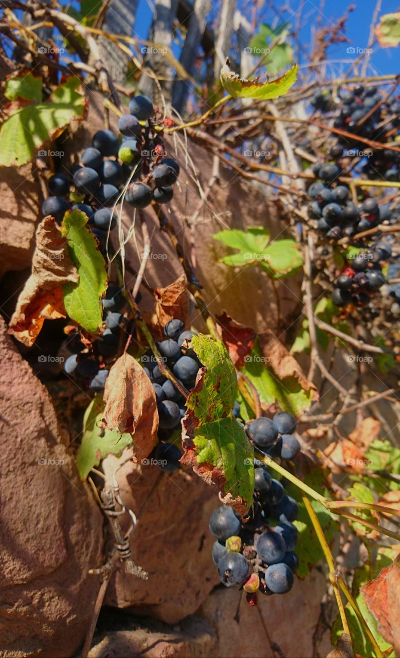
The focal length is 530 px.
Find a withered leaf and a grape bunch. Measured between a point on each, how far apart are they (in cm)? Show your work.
Withered leaf: pixel (44, 284), depth ≈ 26.9 cm
Grape bunch: pixel (260, 533), depth ≈ 25.4 cm
Difference across the image ≈ 16.3 cm
Depth difference = 26.9 - 25.4 = 1.5 cm
Straight-line distance = sqrt(difference across the image^2 + depth difference^2) = sqrt(16.3^2 + 1.5^2) = 16.4 cm
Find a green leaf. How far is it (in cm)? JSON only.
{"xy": [218, 427], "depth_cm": 23.7}
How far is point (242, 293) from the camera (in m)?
0.399
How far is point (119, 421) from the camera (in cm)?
23.6
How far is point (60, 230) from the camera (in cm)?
27.0
